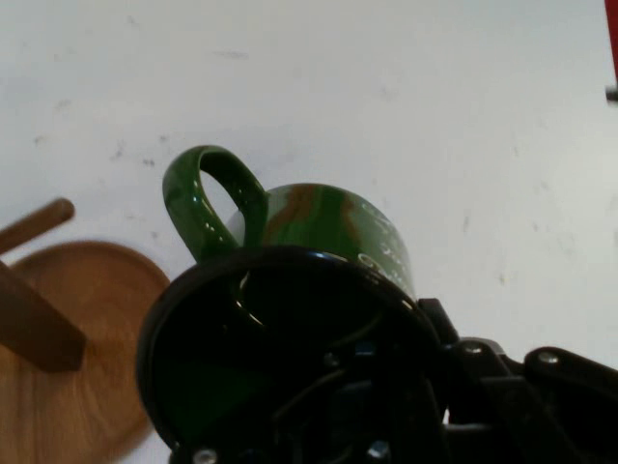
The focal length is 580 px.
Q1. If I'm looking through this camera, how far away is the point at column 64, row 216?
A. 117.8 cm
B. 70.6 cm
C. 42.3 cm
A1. C

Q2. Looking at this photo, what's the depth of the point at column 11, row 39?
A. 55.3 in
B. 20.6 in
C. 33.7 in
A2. B

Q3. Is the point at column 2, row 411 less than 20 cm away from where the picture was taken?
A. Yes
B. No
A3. B

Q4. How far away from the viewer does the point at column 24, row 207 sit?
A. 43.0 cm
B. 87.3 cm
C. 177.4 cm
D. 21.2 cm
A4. A

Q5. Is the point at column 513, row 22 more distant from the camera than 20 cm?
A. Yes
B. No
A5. A

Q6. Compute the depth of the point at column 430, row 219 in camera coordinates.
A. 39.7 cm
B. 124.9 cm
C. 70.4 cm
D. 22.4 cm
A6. A

